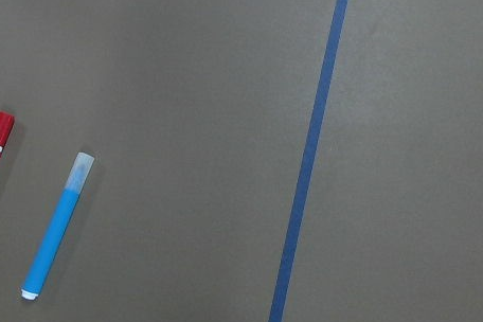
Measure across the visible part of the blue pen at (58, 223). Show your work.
Real span ≈ 13.3 cm
Edges: (27, 298), (87, 154)
Apparent span = √((87 − 27)² + (298 − 154)²) = 156 px
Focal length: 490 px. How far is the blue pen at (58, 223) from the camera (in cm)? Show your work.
Depth = focal length × real span ÷ apparent span = 490 × 13.3 ÷ 156 = 41.8 cm
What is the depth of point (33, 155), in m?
0.454
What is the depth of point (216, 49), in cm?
46.0
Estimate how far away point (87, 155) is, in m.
0.439
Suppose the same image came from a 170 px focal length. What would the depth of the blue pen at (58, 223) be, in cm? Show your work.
Depth = focal length × real span ÷ apparent span = 170 × 13.3 ÷ 156 = 14.5 cm
